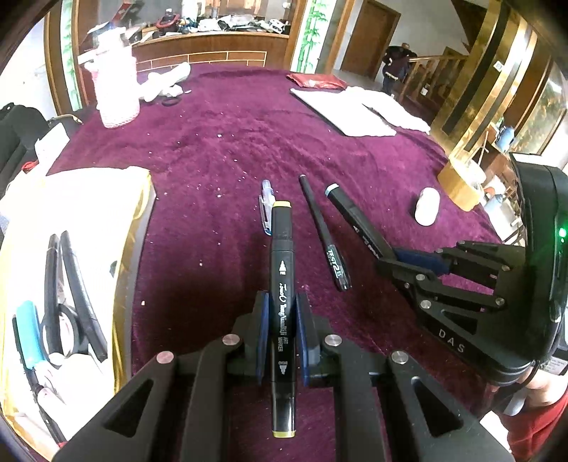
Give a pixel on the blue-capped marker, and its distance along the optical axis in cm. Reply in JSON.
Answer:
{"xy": [355, 220], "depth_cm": 18.6}

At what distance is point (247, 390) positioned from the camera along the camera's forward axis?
0.13 metres

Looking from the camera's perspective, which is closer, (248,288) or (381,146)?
(248,288)

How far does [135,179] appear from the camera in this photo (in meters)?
0.16

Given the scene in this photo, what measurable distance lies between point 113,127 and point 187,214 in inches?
10.53

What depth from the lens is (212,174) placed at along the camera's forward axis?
0.773 ft

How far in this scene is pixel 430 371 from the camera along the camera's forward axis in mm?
155

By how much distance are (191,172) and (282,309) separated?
20.1 centimetres

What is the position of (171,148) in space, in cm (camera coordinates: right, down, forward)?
(-15.0, -12.5, 25.1)

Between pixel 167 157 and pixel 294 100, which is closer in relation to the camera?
pixel 167 157

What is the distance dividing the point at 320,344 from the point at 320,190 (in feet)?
0.68

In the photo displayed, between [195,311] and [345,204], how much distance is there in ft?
0.52

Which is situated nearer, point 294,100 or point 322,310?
point 322,310

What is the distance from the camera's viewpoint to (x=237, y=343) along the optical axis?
7.4 cm

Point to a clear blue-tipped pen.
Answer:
(265, 203)

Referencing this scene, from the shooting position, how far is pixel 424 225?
26.0cm

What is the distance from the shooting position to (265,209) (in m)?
0.22

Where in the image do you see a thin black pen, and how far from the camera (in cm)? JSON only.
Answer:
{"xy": [325, 238], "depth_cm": 21.0}

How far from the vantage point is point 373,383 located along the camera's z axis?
6.3 centimetres

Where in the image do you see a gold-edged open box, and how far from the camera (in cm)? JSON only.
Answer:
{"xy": [135, 220], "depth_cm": 15.0}

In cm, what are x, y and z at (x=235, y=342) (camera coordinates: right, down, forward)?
(-1.8, 3.9, 7.5)
